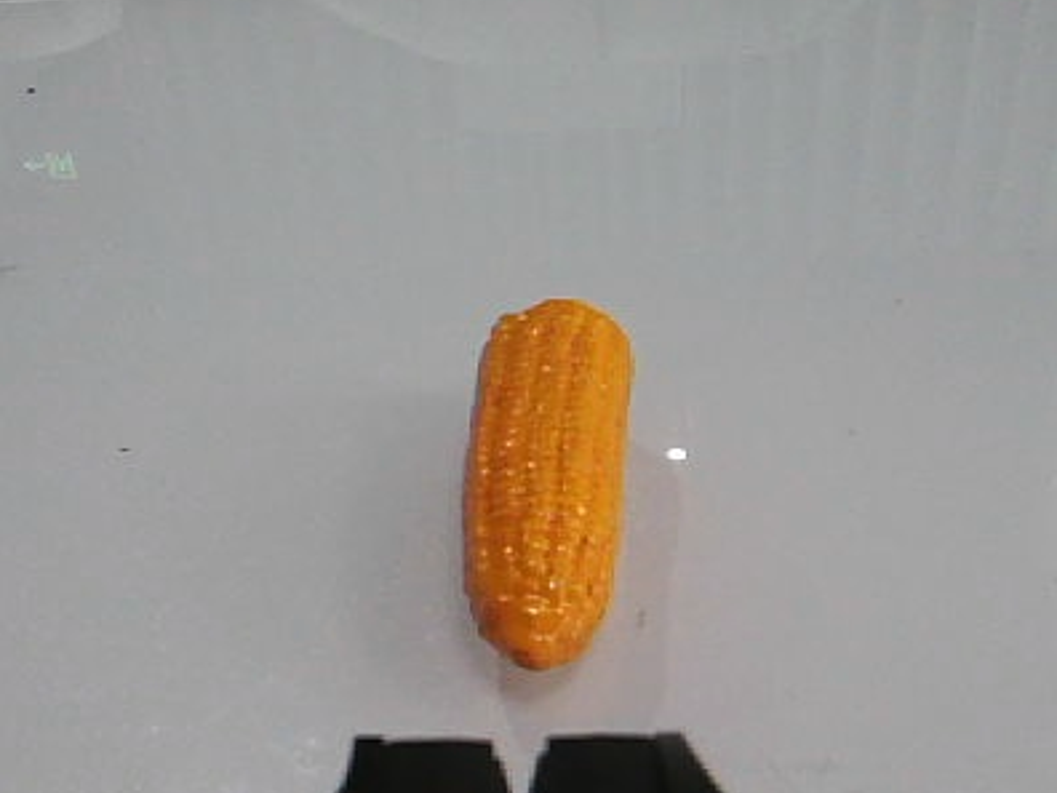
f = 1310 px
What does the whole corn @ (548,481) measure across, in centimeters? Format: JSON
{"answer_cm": 4.2}
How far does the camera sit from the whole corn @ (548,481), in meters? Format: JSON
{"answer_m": 0.331}
